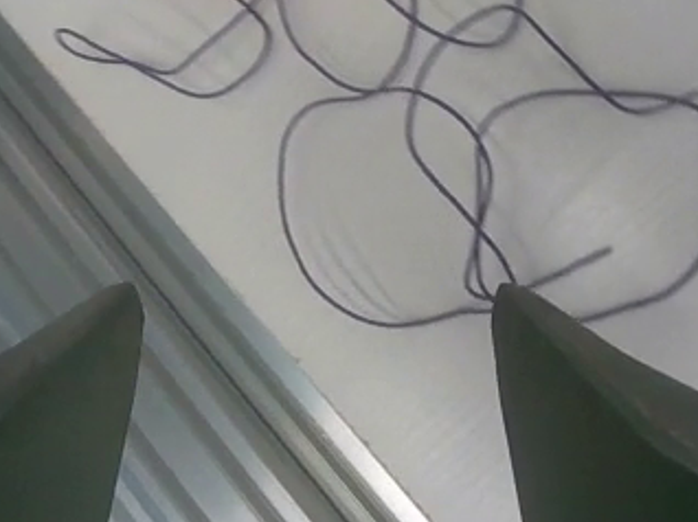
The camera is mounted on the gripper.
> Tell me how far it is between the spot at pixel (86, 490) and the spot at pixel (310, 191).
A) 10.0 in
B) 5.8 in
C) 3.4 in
A)
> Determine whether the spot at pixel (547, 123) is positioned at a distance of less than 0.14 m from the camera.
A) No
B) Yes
A)
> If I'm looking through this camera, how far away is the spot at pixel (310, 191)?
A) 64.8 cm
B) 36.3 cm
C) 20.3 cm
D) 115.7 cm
B)
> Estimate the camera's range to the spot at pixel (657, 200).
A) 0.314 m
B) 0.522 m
A)
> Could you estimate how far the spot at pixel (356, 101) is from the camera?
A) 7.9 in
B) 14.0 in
B)
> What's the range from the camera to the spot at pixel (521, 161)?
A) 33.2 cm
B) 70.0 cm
A)
